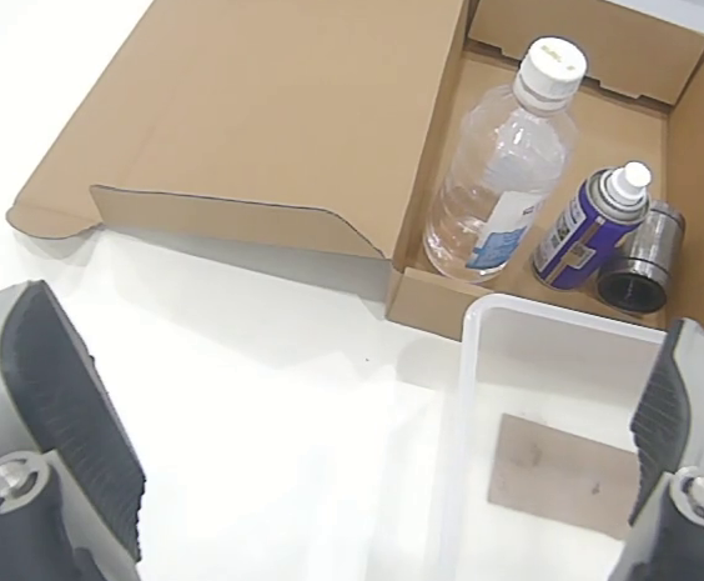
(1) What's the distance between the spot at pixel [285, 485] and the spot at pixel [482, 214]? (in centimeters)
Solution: 20cm
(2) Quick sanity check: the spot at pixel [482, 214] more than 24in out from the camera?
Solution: nope
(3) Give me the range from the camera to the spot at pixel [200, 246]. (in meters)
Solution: 0.43m
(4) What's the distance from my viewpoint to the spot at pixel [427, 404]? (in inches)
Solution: 15in
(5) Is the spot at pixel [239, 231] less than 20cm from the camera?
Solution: nope
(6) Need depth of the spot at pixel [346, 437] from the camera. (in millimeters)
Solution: 376mm
